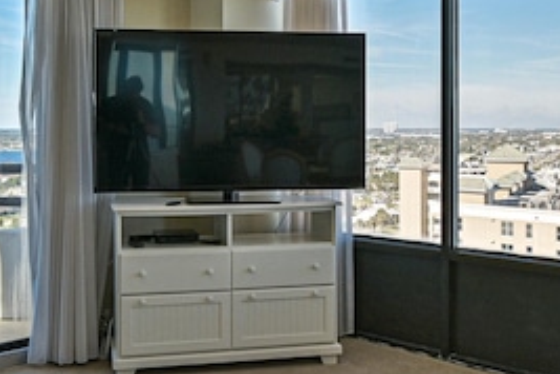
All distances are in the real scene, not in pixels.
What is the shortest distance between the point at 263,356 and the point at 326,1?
2023mm

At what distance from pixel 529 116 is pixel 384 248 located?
1.10m

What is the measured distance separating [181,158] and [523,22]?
1.83 metres

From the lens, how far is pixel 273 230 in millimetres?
4602

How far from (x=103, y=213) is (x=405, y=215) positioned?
1.64 m

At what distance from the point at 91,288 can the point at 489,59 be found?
7.69ft

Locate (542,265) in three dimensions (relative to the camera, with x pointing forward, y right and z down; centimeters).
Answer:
(388, 122, 36)

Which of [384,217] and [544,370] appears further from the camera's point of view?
[384,217]

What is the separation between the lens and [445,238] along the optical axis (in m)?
4.28

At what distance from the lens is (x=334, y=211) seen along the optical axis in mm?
4279

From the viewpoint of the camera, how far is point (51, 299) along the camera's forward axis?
163 inches

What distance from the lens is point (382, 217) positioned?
4658 mm

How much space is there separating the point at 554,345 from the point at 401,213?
1.09 metres

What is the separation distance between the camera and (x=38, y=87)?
4.09 m

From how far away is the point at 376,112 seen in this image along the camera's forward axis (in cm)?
467

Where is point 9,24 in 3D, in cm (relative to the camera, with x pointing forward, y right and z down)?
(412, -137, -83)

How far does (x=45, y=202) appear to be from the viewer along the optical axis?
162 inches

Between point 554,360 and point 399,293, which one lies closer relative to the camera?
point 554,360

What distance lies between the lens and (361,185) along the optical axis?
4313 millimetres

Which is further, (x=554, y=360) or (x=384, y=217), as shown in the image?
(x=384, y=217)

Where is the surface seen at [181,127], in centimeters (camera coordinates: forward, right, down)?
(413, -50, -30)
